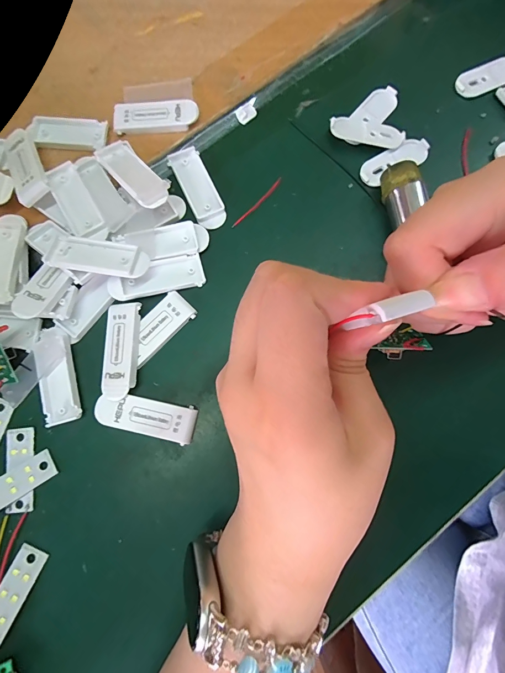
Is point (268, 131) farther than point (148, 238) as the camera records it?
Yes

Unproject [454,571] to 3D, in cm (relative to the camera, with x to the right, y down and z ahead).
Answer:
(19.7, 22.9, 32.3)

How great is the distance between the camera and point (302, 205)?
0.22m

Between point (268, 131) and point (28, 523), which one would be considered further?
point (268, 131)

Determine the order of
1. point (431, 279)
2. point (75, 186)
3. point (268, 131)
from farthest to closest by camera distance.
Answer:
point (268, 131), point (75, 186), point (431, 279)

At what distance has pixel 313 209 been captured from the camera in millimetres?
220

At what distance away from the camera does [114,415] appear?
0.624 ft

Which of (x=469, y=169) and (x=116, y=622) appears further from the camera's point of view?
(x=469, y=169)

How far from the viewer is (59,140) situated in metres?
0.22

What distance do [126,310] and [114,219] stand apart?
0.06m

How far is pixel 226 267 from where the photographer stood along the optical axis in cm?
21.3

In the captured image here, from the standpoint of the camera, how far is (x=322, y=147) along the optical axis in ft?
0.75

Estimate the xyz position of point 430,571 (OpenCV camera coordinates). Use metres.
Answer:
(0.174, 0.230, 0.325)

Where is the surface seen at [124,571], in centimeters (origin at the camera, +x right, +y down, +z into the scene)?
(-7.1, 13.0, 18.3)

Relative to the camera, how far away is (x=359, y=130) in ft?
0.73

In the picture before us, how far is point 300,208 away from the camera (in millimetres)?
220

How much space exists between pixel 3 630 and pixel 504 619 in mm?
333

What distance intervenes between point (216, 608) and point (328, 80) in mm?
313

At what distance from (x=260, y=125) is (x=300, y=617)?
273 mm

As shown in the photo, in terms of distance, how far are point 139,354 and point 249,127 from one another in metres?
0.17

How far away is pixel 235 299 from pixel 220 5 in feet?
0.73

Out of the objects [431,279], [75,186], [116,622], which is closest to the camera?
[431,279]

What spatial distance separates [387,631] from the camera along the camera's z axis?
0.33 metres
